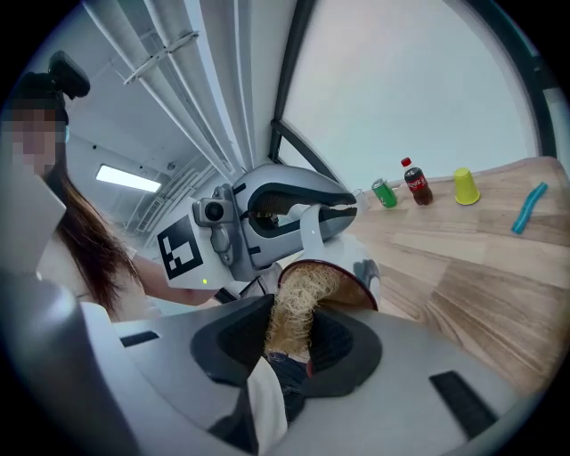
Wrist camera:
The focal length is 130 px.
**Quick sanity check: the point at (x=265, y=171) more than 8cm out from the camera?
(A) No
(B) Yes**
B

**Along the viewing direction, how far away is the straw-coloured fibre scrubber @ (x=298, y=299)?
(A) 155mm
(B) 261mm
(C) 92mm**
C

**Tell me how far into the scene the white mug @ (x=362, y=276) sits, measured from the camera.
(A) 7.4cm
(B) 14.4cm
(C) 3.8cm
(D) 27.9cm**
A

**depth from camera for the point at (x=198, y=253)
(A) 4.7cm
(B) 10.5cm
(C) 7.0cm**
B

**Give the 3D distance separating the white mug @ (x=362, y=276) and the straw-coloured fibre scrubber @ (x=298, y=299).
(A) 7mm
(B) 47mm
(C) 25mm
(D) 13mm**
B

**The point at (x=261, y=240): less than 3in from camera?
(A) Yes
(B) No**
B

